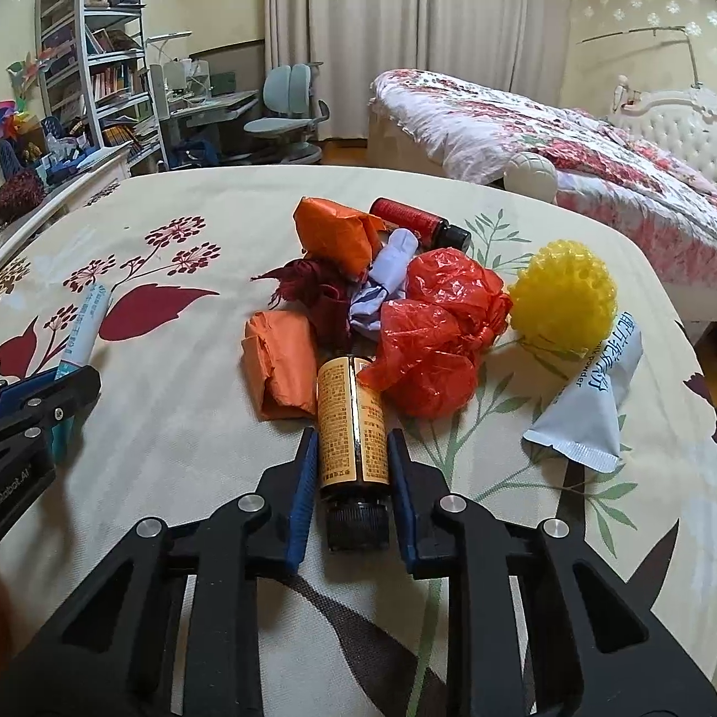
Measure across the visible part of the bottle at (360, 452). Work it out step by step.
Actual span ≈ 2.1 cm
Edges: (320, 454), (386, 452)
Apparent span = √((386 − 320)² + (454 − 452)²) = 66 px
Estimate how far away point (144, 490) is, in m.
0.111
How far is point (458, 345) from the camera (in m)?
0.127
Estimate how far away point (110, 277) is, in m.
0.211
